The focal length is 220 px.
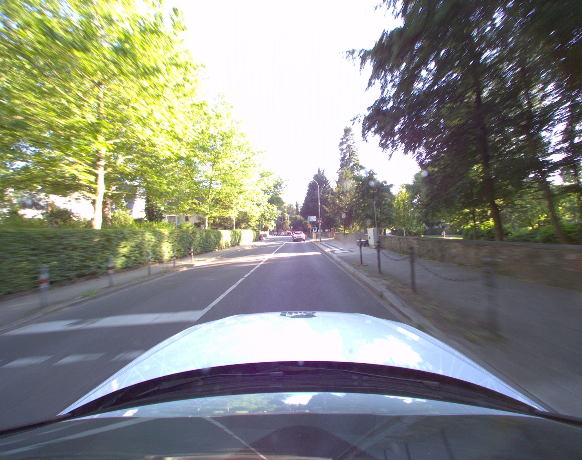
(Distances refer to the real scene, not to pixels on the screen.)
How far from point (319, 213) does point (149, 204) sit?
36951mm

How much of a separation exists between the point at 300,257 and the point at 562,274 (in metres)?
10.4

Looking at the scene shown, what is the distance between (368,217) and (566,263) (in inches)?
698

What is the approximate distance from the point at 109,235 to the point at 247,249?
13844mm

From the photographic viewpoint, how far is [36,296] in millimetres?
6212

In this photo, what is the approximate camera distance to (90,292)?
6.08 m

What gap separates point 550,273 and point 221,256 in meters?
15.7

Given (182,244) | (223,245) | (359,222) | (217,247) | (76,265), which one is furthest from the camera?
(359,222)

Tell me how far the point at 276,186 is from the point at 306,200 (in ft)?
37.4

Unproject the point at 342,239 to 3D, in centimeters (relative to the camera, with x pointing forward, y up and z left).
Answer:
(2645, -124, -583)

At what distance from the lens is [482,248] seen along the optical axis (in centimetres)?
612

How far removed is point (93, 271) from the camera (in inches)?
317

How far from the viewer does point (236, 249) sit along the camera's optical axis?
2182 cm

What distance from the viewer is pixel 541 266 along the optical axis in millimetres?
4604

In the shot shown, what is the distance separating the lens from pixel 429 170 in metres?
10.9

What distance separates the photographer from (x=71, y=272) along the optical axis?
23.8 feet

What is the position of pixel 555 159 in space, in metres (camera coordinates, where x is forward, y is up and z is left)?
(5.96, 1.87, -7.12)

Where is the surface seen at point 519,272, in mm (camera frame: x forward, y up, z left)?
(5100, -1017, -5250)

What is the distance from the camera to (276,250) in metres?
19.3

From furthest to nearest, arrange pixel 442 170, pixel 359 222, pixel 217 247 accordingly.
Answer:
pixel 359 222, pixel 217 247, pixel 442 170

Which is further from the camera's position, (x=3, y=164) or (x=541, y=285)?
(x=3, y=164)

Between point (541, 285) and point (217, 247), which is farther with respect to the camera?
point (217, 247)

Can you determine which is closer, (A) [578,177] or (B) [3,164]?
(A) [578,177]
